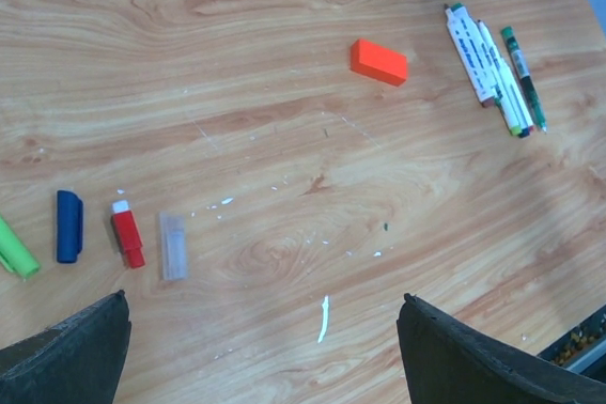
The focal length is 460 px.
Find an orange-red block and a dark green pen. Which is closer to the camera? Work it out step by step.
Orange-red block: pixel (378, 62), depth ≈ 39.0 cm
Dark green pen: pixel (511, 43), depth ≈ 48.7 cm
Comparison: 39.0 < 48.7
Closer: orange-red block
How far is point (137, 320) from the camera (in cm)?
27.6
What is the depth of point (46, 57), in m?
0.289
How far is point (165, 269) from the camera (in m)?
0.285
